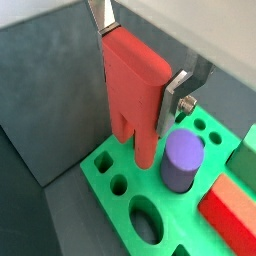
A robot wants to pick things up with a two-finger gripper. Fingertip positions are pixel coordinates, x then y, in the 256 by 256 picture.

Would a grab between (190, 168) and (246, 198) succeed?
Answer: No

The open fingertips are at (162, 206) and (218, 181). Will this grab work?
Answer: No

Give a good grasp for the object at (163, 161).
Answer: [[156, 150], [203, 179]]

